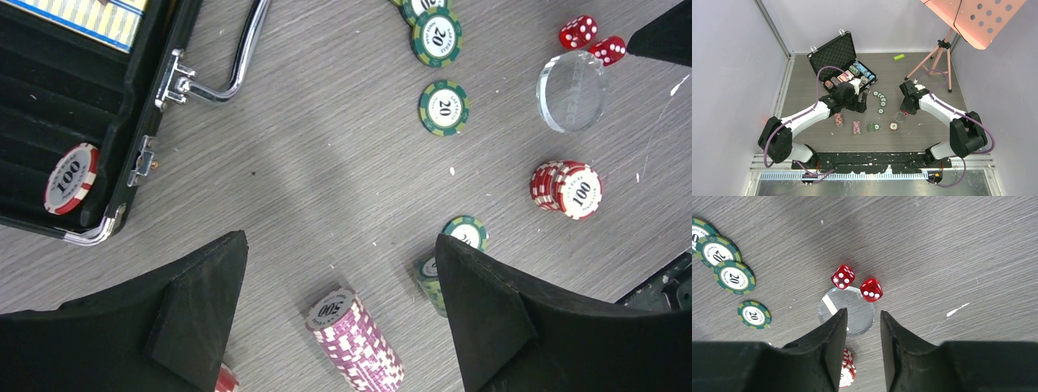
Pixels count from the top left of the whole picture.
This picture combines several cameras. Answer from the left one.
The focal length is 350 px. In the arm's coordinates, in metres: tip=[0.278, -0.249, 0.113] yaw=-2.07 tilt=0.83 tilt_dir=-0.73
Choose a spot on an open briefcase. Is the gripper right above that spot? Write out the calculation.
Open briefcase: at (97, 115)
Spot straight below the gripper: (306, 214)
Gap right in the picture ≈ -0.119 m
Gap up in the picture ≈ 0.061 m
Picture right, in the arm's axes = (cos(yaw), sin(yaw)) = (cos(-2.07), sin(-2.07)) = (-0.479, -0.878)
Picture up, in the arm's axes = (-sin(yaw), cos(yaw)) = (0.878, -0.479)
Move = gap right × picture right + gap up × picture up = -0.119 × (-0.479, -0.878) + 0.061 × (0.878, -0.479) = (0.111, 0.075) m
Target = tip + move = (0.278, -0.249) + (0.111, 0.075) = (0.389, -0.174) m
Distance to move = √(0.111² + 0.075²) = 0.134 m
Lined up (within 0.02 m)? 0.134 ≥ 0.02, so no
